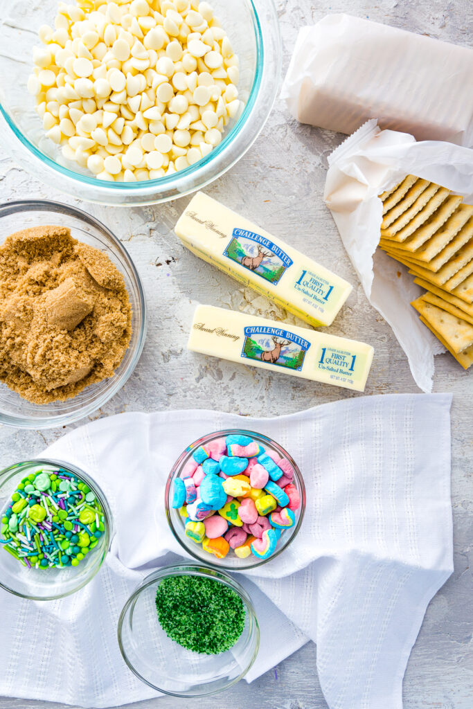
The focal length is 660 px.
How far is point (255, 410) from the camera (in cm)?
46.1
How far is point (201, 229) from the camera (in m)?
0.42
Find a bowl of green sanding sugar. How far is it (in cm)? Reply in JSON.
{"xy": [189, 630], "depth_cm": 43.8}
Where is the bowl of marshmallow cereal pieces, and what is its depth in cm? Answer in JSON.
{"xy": [235, 499], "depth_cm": 42.2}
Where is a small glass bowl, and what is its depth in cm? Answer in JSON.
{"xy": [230, 556], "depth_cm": 42.9}
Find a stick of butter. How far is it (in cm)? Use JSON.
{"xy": [281, 347], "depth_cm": 42.9}
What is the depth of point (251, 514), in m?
0.41
